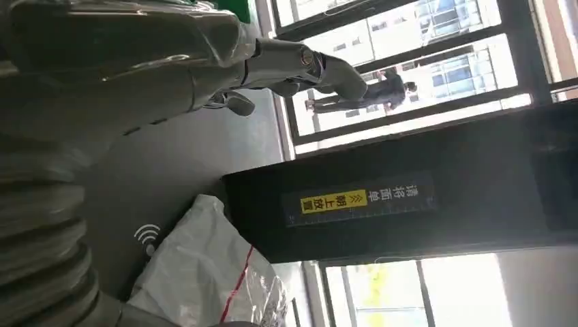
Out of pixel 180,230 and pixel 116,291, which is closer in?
pixel 116,291

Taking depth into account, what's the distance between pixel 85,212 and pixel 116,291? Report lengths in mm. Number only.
73

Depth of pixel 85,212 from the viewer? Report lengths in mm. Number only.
242

